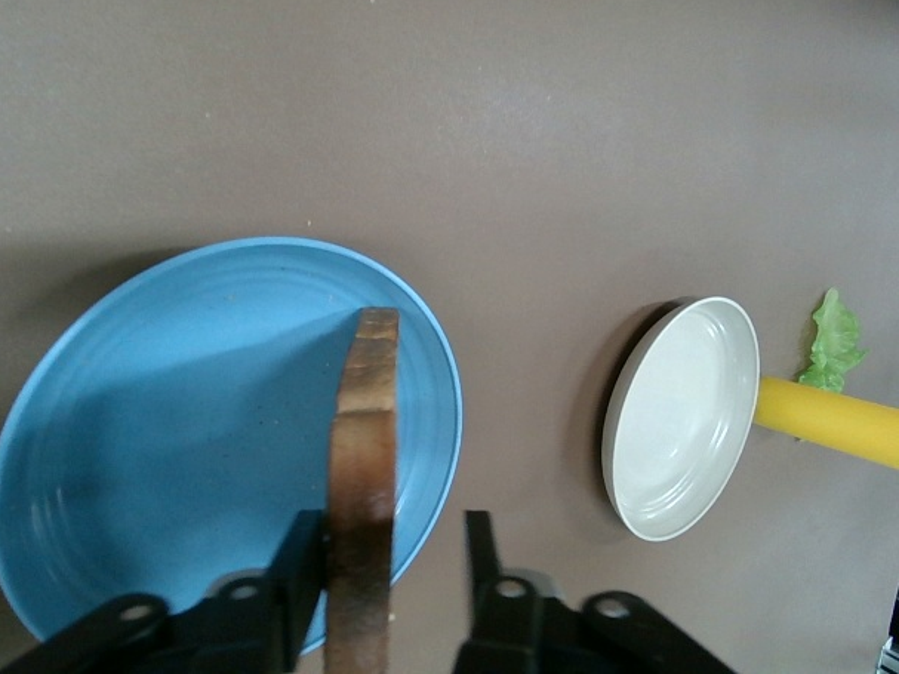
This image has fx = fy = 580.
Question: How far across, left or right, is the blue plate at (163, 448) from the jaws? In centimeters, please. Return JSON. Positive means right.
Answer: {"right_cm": -10.0}

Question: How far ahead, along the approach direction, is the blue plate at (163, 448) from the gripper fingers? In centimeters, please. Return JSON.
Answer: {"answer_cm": 7.2}

